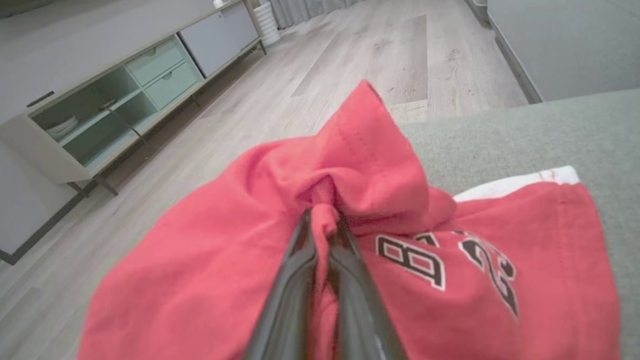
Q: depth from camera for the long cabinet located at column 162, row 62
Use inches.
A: 62.8 in.
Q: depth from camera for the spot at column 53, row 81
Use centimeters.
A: 137.3 cm.
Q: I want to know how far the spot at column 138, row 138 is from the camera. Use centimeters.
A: 144.2 cm.
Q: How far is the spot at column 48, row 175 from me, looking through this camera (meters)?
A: 1.311 m.
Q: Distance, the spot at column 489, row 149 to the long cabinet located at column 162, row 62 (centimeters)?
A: 190.0 cm.
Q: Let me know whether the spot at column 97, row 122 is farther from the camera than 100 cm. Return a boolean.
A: True
